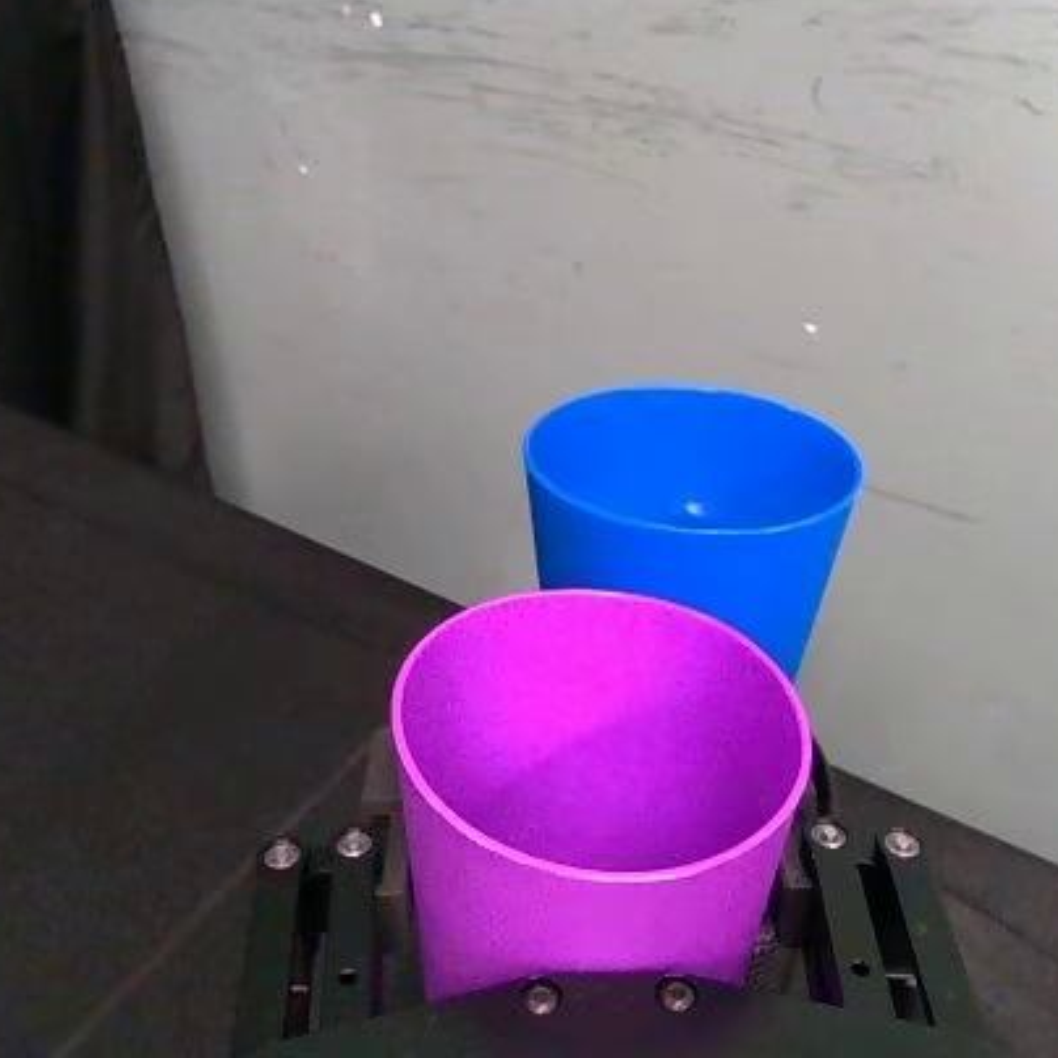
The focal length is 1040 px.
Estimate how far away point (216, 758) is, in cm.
36.2
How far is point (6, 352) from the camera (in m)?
0.819
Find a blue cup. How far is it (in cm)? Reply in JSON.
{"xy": [708, 501], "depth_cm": 22.6}
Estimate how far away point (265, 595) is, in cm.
44.3
